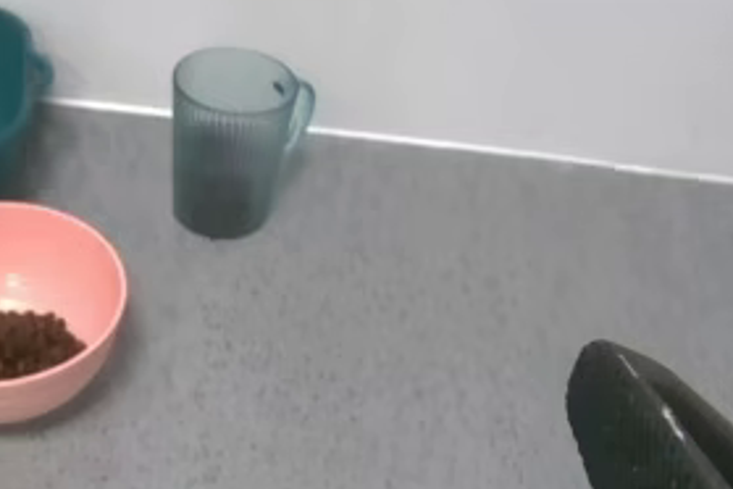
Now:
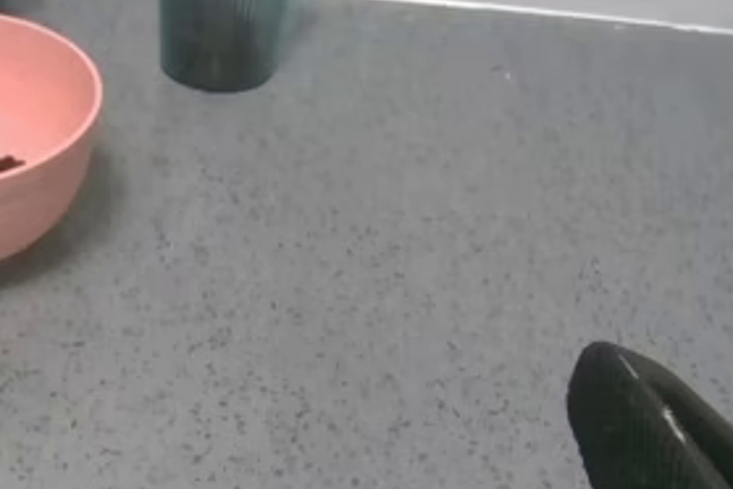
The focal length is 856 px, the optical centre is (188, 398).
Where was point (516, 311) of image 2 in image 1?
[442, 452]
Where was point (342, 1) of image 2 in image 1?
[331, 140]
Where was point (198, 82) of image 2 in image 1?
[204, 230]
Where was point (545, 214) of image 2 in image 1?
[477, 360]
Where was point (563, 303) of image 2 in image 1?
[480, 445]
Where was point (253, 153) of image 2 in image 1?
[245, 300]
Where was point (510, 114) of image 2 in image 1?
[461, 260]
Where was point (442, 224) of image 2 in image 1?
[392, 371]
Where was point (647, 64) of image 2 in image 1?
[585, 206]
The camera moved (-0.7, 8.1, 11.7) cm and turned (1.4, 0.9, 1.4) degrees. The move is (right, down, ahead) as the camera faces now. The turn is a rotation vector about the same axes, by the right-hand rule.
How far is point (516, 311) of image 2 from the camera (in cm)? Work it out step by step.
Match in image 1: (442, 452)
Lens distortion: small
Without the rotation = (442, 452) rotated by (-1.4, -0.9, -1.4) degrees = (429, 467)
Parallax in y = 467 - 311 = 156 px
Pixels from centre = 467 - 398 = 69 px
Depth = (focal length × move down - pixels from centre × move ahead) / parallax = (856 × 8.1 - 69 × 11.7) / 156 = (6933.6 - 807.3) / 156 = 6126.3 / 156 = 39.3 cm
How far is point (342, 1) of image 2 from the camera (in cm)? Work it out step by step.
Match in image 1: (331, 140)
Lens distortion: small
Without the rotation = (331, 140) rotated by (-1.4, -0.9, -1.4) degrees = (310, 160)
Parallax in y = 160 - 1 = 159 px
Pixels from centre = 160 - 398 = -238 px
Depth = (focal length × move down - pixels from centre × move ahead) / parallax = (856 × 8.1 - (-238) × 11.7) / 159 = (6933.6 - (-2784.6)) / 159 = 9718.2 / 159 = 61.1 cm
